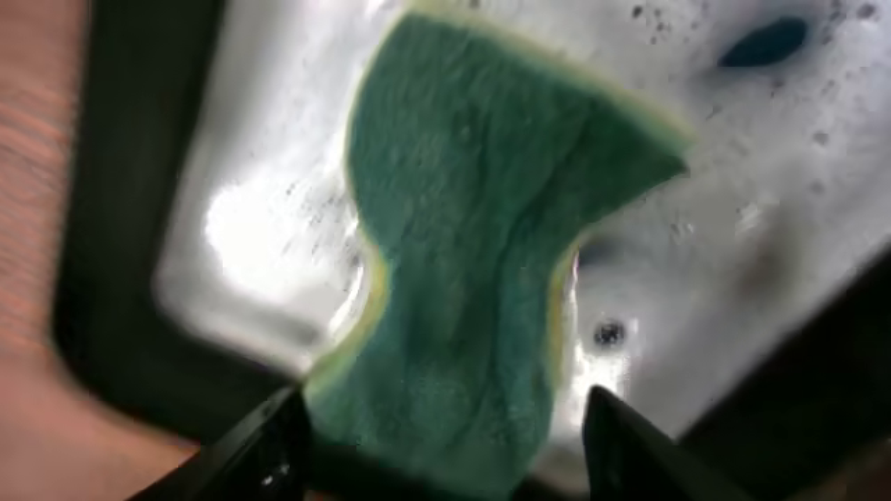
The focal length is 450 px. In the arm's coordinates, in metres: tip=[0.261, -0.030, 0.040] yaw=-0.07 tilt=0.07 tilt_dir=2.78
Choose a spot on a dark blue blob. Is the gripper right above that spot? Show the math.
Dark blue blob: pixel (774, 41)
Going straight down, the gripper lands at: (453, 295)
Gap right in the image: about 0.073 m
Gap up in the image: about 0.072 m
Image right, in the arm's axes = (cos(yaw), sin(yaw)) = (cos(-0.07), sin(-0.07)) = (0.998, -0.070)
Image up, in the arm's axes = (-sin(yaw), cos(yaw)) = (0.070, 0.998)
Move = gap right * image right + gap up * image up = 0.073 * (0.998, -0.070) + 0.072 * (0.070, 0.998) = (0.078, 0.067) m
New position = tip + move = (0.261, -0.030) + (0.078, 0.067) = (0.339, 0.037) m
Distance to move = sqrt(0.078^2 + 0.067^2) = 0.103 m
Lined up (within 0.02 m)? 0.103 >= 0.02, so no
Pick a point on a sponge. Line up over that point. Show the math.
Sponge: pixel (503, 150)
Going straight down, the gripper lands at: (453, 295)
Gap right in the image: about 0.012 m
Gap up in the image: about 0.047 m
Image right, in the arm's axes = (cos(yaw), sin(yaw)) = (cos(-0.07), sin(-0.07)) = (0.998, -0.070)
Image up, in the arm's axes = (-sin(yaw), cos(yaw)) = (0.070, 0.998)
Move = gap right * image right + gap up * image up = 0.012 * (0.998, -0.070) + 0.047 * (0.070, 0.998) = (0.015, 0.046) m
New position = tip + move = (0.261, -0.030) + (0.015, 0.046) = (0.276, 0.016) m
Distance to move = sqrt(0.015^2 + 0.046^2) = 0.048 m
Already lined up (within 0.02 m)? 0.048 >= 0.02, so no
